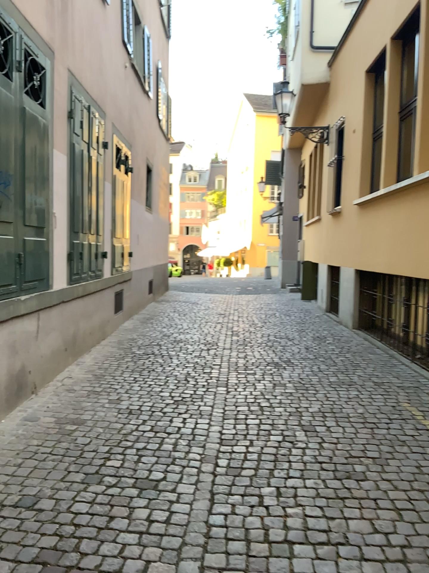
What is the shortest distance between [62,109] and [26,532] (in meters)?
3.91

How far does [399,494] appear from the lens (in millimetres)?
2568

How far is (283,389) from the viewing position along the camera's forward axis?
4395 mm

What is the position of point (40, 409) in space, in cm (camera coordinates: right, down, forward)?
(-137, 102, 378)

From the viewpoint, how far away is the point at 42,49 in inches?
166

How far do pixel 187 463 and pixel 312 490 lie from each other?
2.56 ft

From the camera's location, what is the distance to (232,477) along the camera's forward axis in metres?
2.79

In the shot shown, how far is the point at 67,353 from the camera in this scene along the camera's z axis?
489cm

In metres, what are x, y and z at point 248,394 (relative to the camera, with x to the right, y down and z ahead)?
(0.31, 1.02, 4.30)

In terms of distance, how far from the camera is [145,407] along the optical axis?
3912 mm

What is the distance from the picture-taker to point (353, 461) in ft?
9.75

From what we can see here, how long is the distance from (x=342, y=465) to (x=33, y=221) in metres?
3.02

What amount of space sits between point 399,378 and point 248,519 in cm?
288

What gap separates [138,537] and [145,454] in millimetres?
882

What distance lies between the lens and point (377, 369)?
4961 millimetres

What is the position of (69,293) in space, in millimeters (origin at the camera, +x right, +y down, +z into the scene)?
(-1489, 134, 4945)

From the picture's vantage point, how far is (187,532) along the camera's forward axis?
2242mm

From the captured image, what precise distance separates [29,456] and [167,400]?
4.41 ft
